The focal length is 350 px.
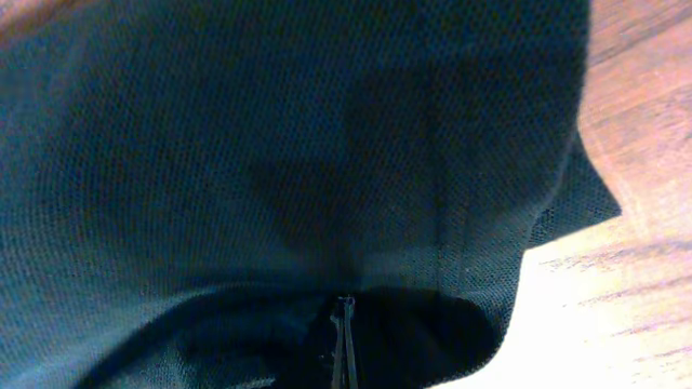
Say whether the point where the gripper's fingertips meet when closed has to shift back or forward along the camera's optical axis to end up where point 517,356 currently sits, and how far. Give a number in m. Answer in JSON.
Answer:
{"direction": "forward", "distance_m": 0.026}

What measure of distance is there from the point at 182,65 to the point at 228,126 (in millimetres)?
14

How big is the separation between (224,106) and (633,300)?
132 millimetres

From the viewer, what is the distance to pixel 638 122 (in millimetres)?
85

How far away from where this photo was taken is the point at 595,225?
3.84 inches

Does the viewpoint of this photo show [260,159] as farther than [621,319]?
No

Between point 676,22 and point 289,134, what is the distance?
3.41 inches

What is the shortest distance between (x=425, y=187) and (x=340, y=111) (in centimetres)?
2.5

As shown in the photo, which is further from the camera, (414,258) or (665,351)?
(665,351)

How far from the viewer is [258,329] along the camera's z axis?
0.10m

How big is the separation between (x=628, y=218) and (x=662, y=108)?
3.1 cm

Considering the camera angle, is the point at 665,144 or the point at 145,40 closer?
the point at 145,40

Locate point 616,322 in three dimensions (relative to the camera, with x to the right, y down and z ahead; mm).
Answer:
(90, 42, 114)

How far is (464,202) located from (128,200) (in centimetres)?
7.2

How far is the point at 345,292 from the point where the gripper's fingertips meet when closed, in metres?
0.008

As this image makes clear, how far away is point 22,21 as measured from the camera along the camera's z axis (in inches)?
3.03

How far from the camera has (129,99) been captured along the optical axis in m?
0.07

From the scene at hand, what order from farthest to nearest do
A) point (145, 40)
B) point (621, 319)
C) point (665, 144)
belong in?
point (621, 319) → point (665, 144) → point (145, 40)

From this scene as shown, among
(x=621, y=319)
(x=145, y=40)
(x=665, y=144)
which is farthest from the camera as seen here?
(x=621, y=319)

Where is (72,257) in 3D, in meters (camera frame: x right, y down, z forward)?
(-0.061, 0.015, 0.079)

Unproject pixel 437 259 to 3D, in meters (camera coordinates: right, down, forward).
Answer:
(0.024, 0.017, 0.089)

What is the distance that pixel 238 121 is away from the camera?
0.07m

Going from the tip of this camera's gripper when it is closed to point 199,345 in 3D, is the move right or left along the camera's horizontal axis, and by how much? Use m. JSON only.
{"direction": "left", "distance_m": 0.043}

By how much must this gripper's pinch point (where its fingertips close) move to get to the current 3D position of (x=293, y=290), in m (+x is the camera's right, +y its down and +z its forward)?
(-0.013, -0.008, 0.002)

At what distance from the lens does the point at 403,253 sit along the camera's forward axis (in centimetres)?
8.8

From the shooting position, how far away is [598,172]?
0.09 metres

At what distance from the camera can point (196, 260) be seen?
0.280ft
